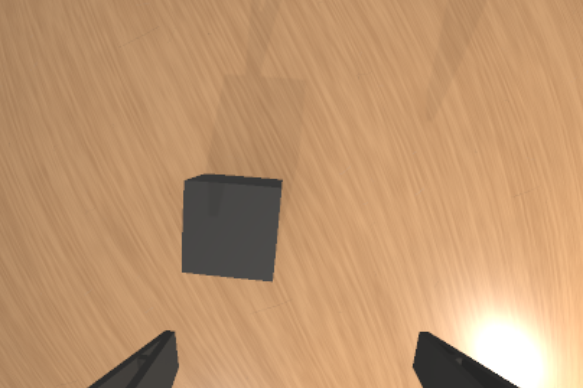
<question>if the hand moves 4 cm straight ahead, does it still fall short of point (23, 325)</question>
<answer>Yes.</answer>
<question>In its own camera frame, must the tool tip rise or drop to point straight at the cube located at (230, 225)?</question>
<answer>Up.</answer>
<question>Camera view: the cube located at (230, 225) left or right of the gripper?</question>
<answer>Left.</answer>
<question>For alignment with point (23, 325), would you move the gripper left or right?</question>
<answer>Left.</answer>
